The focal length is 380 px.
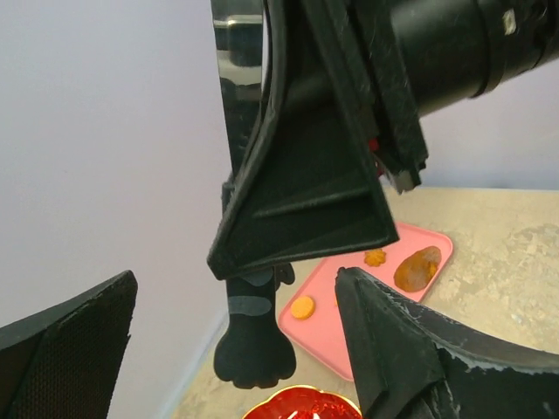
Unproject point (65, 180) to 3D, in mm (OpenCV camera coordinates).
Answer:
(-350, -48, 593)

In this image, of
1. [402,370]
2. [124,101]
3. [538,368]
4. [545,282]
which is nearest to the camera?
[538,368]

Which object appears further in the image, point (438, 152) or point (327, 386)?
point (438, 152)

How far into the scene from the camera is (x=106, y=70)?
0.63 metres

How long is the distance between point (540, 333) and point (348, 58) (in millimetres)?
563

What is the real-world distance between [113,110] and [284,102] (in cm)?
61.2

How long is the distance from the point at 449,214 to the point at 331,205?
64.7 cm

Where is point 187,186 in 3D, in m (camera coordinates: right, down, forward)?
(-0.188, -0.047, 0.755)

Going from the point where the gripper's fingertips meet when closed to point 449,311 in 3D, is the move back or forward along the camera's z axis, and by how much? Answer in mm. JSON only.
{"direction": "forward", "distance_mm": 448}

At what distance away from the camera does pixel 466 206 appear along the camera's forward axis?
2.344 ft

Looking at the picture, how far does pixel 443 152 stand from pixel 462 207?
0.388ft

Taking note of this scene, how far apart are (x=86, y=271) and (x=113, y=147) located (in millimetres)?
219

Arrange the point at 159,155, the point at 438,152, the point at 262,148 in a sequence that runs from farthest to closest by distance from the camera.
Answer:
the point at 438,152 > the point at 159,155 > the point at 262,148

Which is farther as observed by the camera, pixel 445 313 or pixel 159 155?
pixel 159 155

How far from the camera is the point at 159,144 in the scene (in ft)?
2.32

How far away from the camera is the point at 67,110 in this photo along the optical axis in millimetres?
591

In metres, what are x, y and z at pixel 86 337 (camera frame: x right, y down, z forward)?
(-0.051, 0.034, 0.096)

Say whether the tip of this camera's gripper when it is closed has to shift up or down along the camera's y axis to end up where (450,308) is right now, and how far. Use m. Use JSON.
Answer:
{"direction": "down", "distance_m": 0.129}

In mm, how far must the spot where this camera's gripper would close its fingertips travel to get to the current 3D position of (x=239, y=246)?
14

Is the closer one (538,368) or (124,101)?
(538,368)

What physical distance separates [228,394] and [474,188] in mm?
605

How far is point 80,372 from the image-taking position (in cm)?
9.3

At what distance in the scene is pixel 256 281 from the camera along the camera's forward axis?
0.17 m

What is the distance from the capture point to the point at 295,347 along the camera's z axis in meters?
0.68

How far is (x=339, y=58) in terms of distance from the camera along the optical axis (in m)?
0.11

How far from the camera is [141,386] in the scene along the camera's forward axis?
699mm

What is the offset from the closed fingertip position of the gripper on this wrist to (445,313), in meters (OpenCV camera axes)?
(0.274, 0.137, 0.447)
